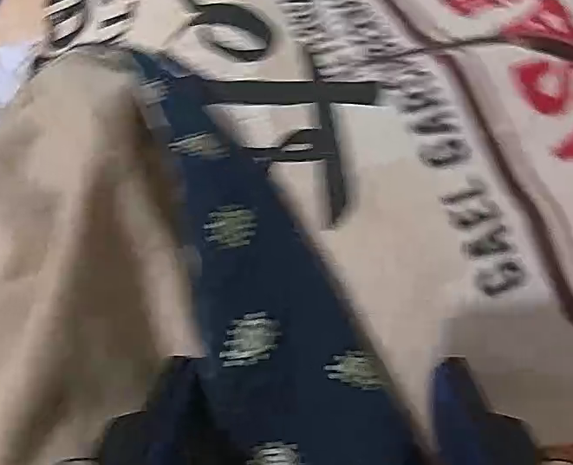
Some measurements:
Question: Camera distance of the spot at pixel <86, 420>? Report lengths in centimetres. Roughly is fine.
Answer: 9 cm.

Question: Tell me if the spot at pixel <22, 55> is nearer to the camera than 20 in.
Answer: Yes.

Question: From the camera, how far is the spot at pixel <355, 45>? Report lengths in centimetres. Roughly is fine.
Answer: 18 cm.

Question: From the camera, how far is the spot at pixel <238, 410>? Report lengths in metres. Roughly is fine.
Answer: 0.10 m.

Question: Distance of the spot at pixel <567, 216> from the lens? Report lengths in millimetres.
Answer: 131 mm.

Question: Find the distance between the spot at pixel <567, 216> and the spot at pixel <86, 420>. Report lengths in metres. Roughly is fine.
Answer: 0.13 m.

